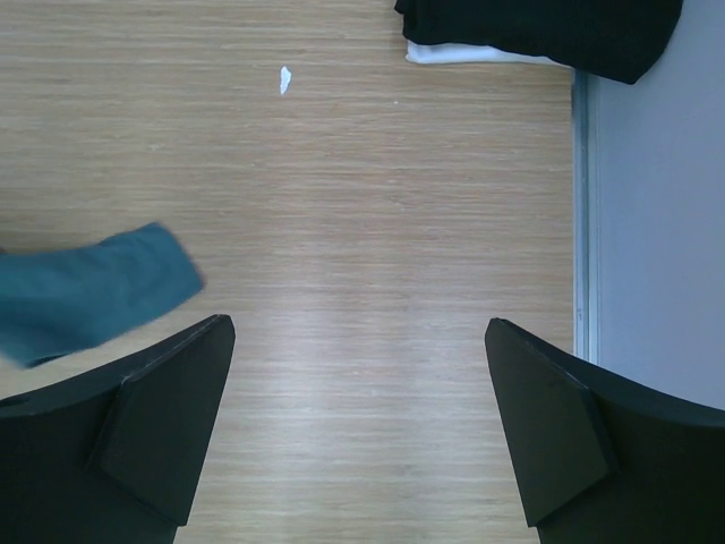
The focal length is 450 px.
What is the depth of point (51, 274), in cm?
40.2
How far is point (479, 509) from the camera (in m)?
0.443
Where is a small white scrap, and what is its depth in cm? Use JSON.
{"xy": [286, 76], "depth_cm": 45.7}
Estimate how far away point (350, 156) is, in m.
0.454
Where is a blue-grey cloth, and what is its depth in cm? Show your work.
Position in the image: (69, 300)
Edges: (87, 247), (107, 340)
Apparent size = sqrt((107 - 87)**2 + (340 - 247)**2) = 95 px
Physical size ~ 9.1 cm
Distance from the camera = focal length * physical size / apparent size = 450 * 9.1 / 95 = 43.1 cm
